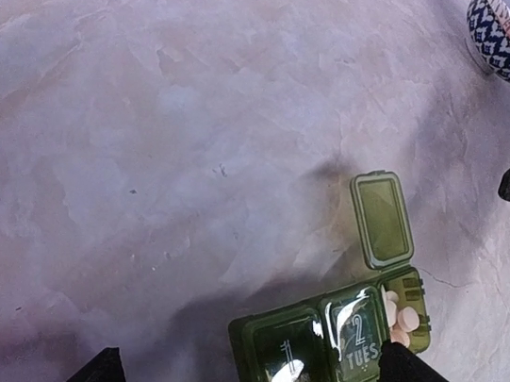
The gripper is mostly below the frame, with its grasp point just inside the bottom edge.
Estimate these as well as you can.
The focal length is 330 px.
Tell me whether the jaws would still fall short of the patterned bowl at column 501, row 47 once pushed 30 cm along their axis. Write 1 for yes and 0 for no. 0
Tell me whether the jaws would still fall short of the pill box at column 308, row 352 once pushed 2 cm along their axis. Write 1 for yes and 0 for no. 0
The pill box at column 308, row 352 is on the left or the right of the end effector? Right.
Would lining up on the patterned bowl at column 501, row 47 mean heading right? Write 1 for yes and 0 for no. 1
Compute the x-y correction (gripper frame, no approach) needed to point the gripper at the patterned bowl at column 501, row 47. Right: 22.7 cm, up: 11.6 cm.
